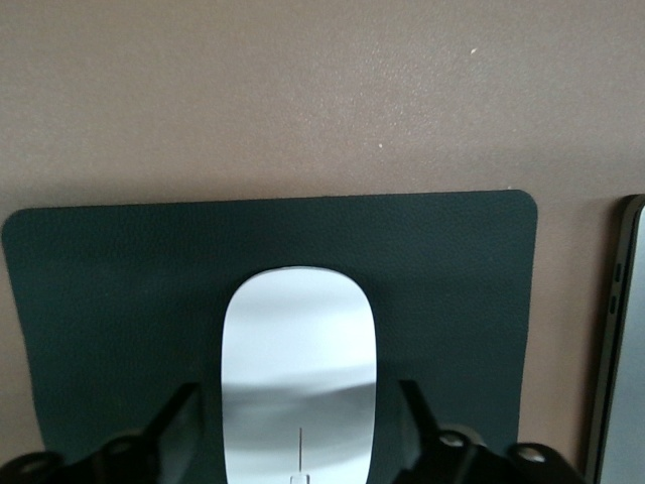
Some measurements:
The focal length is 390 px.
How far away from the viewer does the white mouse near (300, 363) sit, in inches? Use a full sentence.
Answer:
The estimated depth of the white mouse near (300, 363) from the camera is 5.9 inches.
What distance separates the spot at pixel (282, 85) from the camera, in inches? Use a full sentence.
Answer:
The camera is separated from the spot at pixel (282, 85) by 5.6 inches.
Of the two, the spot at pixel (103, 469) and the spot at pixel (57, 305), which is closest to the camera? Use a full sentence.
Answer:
Looking at the spot at pixel (103, 469) and the spot at pixel (57, 305), the camera sits closer to the spot at pixel (103, 469).
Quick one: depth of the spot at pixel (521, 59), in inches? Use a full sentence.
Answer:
The scene depth at the spot at pixel (521, 59) is 5.9 inches.
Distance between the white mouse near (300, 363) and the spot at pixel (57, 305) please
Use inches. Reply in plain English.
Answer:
Straight-line distance, the white mouse near (300, 363) to the spot at pixel (57, 305): 3.8 inches.
